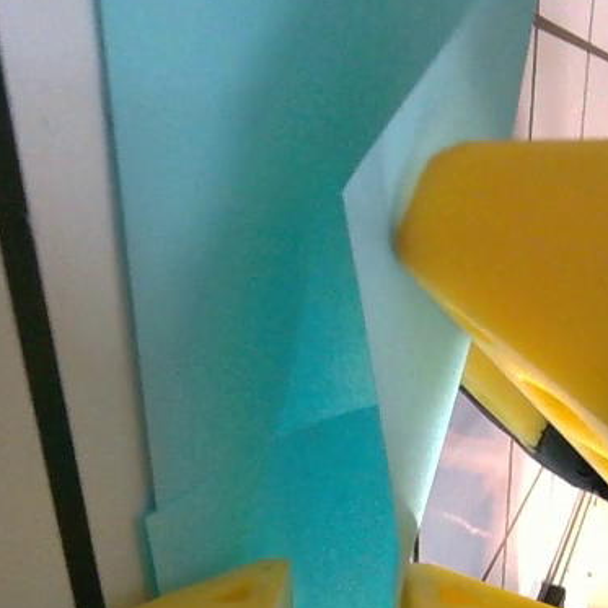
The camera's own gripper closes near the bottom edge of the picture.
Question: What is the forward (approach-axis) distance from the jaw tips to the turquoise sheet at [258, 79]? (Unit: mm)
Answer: 22 millimeters

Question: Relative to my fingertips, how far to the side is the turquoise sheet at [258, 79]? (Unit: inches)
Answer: left 0.4 inches

